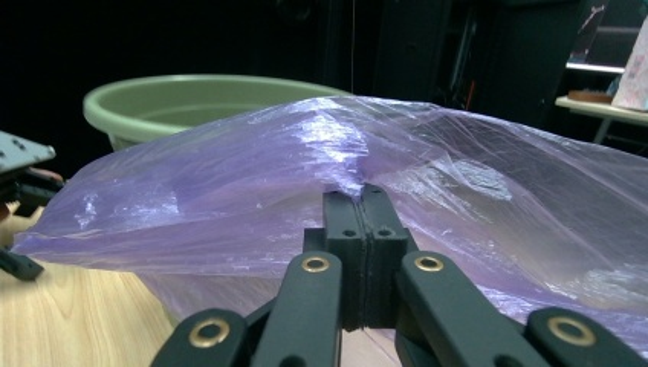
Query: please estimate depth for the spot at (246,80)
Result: 1.2 feet
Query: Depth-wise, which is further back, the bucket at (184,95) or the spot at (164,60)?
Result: The spot at (164,60)
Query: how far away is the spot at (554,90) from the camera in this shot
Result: 4.6 feet
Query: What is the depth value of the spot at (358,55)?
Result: 5.1 feet
